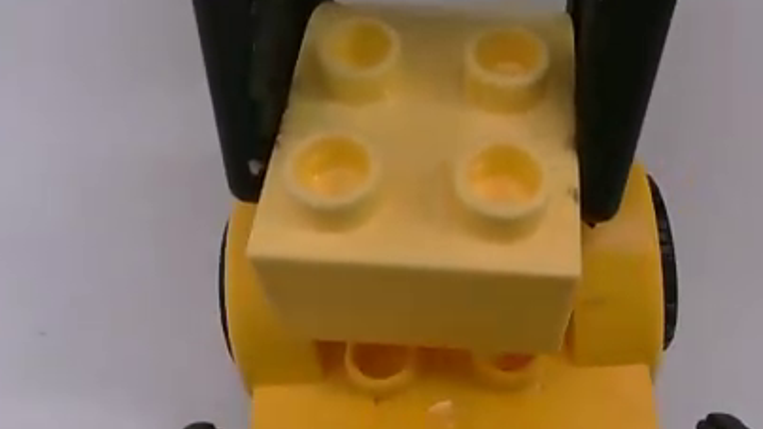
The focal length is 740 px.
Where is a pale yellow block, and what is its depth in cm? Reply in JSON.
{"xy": [399, 233], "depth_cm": 7.1}
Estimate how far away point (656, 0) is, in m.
0.069
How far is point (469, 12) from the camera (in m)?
0.088
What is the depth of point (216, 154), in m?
0.141
